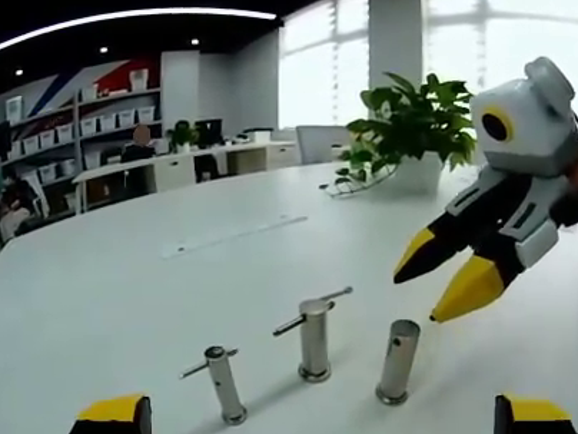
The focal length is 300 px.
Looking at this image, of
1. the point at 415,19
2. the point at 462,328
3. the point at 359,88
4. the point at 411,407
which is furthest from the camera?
the point at 359,88

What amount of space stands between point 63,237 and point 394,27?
3.14m

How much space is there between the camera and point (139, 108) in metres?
4.64

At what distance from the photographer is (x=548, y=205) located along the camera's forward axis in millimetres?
140

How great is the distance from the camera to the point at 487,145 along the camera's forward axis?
18.9 centimetres

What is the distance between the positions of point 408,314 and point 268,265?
0.20 m

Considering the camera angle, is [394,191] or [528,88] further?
[394,191]

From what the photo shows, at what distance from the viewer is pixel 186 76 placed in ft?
16.64

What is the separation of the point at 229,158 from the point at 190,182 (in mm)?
1395

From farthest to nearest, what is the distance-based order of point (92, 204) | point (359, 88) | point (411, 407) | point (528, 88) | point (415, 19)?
point (92, 204)
point (359, 88)
point (415, 19)
point (411, 407)
point (528, 88)

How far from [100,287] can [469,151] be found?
0.94m

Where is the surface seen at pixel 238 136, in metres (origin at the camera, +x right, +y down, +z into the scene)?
(-0.712, -1.131, 4.109)

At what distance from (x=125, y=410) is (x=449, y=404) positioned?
21.0 cm

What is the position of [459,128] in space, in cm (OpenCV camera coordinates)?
(44.4, -25.6, 69.6)

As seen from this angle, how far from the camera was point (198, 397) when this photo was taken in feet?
0.64

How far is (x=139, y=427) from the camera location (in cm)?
7.0

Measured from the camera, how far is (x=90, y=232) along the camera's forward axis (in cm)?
62.9

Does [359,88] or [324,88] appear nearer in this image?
[359,88]

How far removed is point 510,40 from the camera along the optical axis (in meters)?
1.65

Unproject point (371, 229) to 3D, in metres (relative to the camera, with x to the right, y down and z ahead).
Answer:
(0.148, 0.021, 0.533)

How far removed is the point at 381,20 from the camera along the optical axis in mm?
2601

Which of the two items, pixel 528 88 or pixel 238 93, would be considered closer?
pixel 528 88

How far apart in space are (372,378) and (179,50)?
6.15 m
